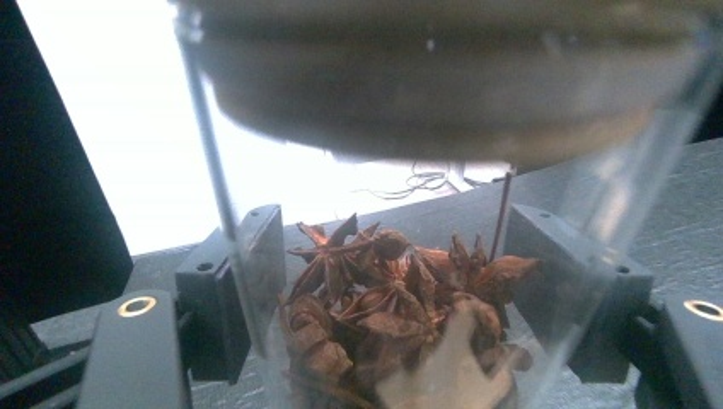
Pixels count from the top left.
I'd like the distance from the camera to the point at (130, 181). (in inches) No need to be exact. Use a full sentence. In camera coordinates, the point at (130, 181) has a depth of 46 inches.
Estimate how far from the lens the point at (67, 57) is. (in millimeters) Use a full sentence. The camera sees the point at (67, 57) at a depth of 971 millimeters.
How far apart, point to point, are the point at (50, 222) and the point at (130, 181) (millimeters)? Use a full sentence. The point at (130, 181) lies at a distance from the point at (50, 222) of about 235 millimeters.
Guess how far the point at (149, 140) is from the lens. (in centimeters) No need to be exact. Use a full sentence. The estimated depth of the point at (149, 140) from the camera is 114 centimeters.
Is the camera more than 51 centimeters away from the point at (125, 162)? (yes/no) Yes
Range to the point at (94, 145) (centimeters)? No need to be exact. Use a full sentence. Seen from the camera, the point at (94, 145) lies at a depth of 109 centimeters.
